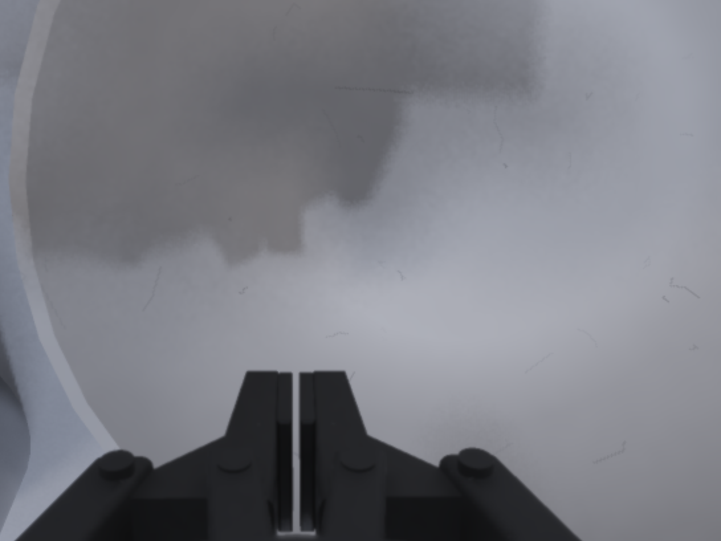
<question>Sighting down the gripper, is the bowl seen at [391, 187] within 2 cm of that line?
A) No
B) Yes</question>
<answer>A)</answer>
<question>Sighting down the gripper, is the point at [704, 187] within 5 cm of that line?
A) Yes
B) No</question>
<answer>B)</answer>
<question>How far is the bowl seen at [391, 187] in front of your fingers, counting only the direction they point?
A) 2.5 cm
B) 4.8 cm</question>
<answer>B)</answer>
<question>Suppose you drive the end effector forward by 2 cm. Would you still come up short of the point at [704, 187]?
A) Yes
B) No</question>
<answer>A)</answer>
